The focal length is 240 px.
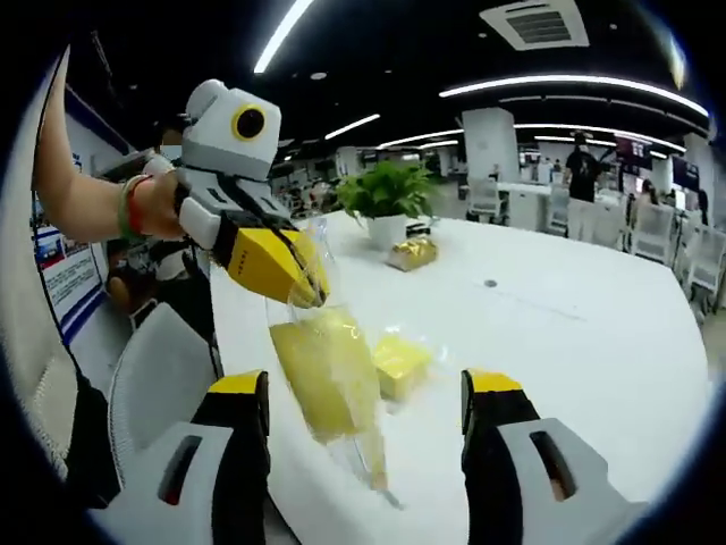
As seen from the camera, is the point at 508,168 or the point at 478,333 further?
the point at 508,168

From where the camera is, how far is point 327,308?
110 mm

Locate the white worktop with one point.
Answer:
[590, 341]

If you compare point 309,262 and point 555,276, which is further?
point 555,276

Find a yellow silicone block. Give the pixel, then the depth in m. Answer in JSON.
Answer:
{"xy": [320, 377], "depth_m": 0.098}

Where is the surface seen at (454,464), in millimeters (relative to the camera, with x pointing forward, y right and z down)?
(185, 99, 218)

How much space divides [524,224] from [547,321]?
2863 millimetres

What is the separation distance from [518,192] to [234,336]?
3.254 meters

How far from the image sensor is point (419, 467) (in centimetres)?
19.4

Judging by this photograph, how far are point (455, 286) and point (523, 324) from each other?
213mm

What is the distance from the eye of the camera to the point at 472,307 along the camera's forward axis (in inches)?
18.70

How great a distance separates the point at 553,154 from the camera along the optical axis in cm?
372.2

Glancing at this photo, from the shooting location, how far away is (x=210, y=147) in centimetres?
12.4

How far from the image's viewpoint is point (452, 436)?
0.730ft

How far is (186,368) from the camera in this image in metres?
0.303

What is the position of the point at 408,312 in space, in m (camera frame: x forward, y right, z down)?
(0.497, 0.094, 0.093)

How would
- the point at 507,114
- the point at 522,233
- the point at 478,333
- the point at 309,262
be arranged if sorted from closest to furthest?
the point at 309,262
the point at 478,333
the point at 522,233
the point at 507,114

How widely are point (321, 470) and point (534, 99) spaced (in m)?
6.069

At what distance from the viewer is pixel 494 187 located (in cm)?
288.6
